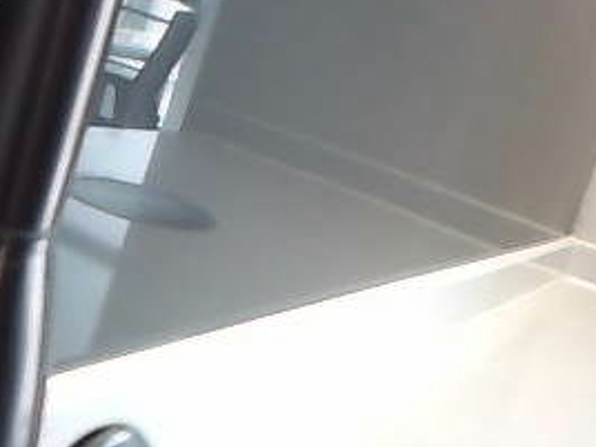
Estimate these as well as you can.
The spot at <5, 14> lies at roughly 7 inches from the camera.
The camera is separated from the spot at <428, 219> by 29 inches.
Between the spot at <525, 254> and the spot at <103, 163>, the one more in the foreground is the spot at <103, 163>.
In terms of distance to the camera, between the spot at <207, 250> and the spot at <459, 405> the larger belongs to the spot at <459, 405>.
The segment joining the spot at <5, 14> and the spot at <103, 163> has a length of 7 inches.
As the crow flies, the spot at <459, 405> to the spot at <525, 254> is 16 inches.
Going straight from the spot at <428, 219> to the spot at <234, 356> covers 11 inches.
